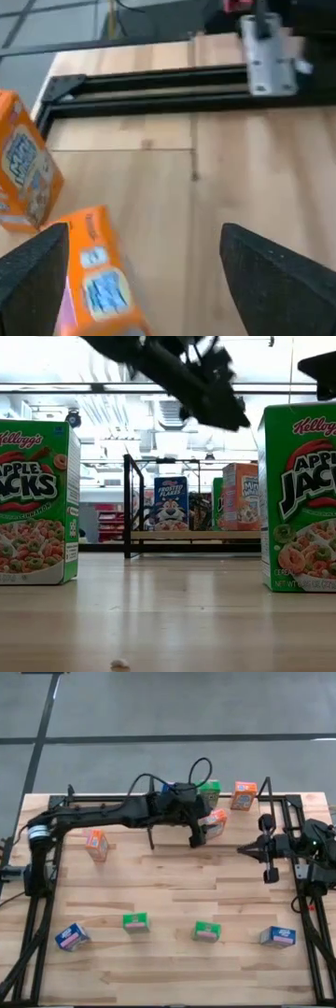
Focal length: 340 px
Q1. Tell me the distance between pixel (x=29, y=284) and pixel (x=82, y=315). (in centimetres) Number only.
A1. 10

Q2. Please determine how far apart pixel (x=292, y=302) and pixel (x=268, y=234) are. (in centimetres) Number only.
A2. 29

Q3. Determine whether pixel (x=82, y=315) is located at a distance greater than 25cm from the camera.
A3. nope

